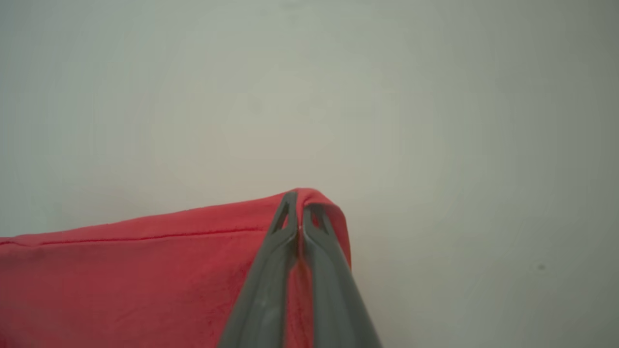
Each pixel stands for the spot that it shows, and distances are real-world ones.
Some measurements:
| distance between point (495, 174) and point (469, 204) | 0.041 metres |
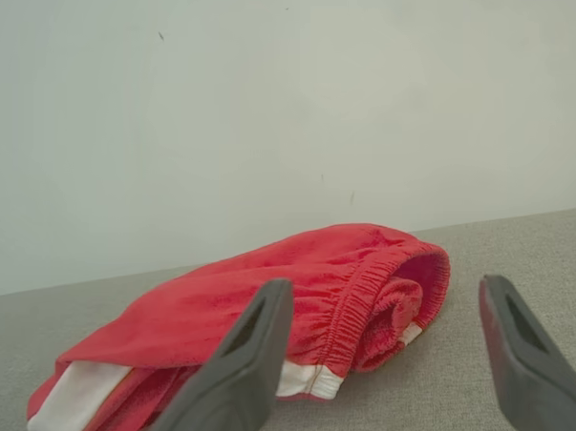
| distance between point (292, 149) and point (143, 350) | 0.456 metres |
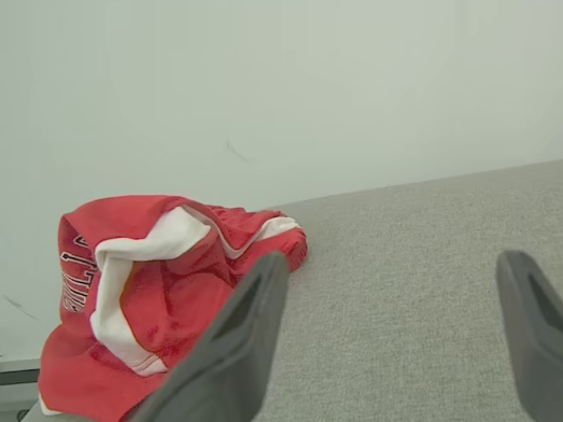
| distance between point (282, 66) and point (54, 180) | 0.390 metres |
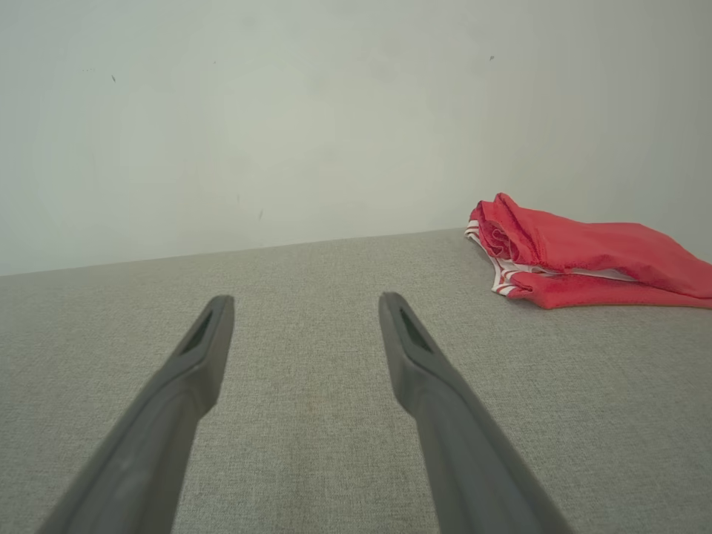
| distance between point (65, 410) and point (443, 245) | 0.395 metres |
